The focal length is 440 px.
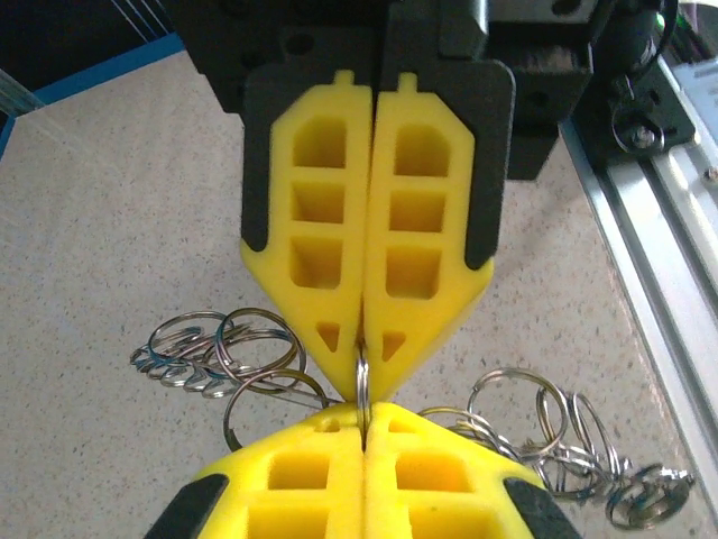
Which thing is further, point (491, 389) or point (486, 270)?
point (491, 389)

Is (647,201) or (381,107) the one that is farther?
(647,201)

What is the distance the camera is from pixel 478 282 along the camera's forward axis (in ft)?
0.273

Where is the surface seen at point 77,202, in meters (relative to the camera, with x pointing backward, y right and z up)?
(-0.521, -0.338, 0.080)

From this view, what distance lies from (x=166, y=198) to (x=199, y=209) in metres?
0.053

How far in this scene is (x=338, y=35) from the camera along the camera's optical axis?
89 mm

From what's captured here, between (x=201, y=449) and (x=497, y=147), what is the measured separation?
0.334 m

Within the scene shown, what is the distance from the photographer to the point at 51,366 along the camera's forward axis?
0.421 metres

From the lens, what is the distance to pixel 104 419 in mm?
375

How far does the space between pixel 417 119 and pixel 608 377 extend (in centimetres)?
25.3

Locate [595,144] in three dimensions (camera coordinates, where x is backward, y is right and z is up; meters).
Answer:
(-0.326, 0.178, 0.094)

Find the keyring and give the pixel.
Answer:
(362, 382)

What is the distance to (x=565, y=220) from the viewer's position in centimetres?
31.8

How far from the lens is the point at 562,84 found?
0.360ft

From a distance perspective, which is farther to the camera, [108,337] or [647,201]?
[108,337]

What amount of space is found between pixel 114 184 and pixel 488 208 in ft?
1.763

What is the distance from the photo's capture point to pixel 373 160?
8.4cm

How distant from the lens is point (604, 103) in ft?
1.091
